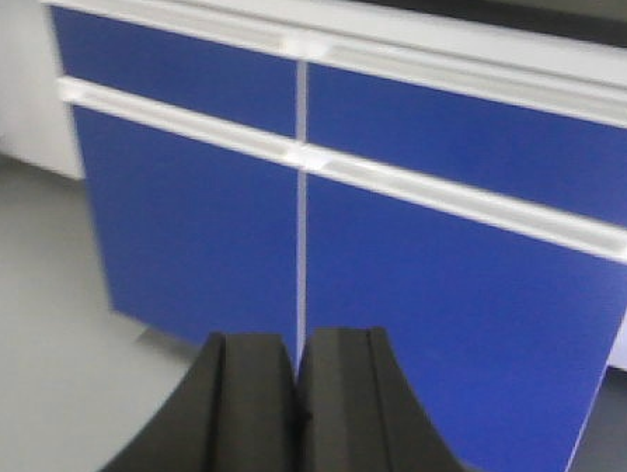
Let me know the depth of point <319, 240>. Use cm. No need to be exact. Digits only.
90
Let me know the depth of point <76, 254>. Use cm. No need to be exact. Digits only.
143
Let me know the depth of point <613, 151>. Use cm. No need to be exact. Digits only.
66
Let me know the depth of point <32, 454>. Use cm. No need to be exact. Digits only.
106
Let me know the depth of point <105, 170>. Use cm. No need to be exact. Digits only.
102
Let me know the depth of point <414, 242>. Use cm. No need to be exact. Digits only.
83
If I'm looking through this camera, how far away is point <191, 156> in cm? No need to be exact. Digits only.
91
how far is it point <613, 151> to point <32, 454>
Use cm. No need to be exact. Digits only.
91
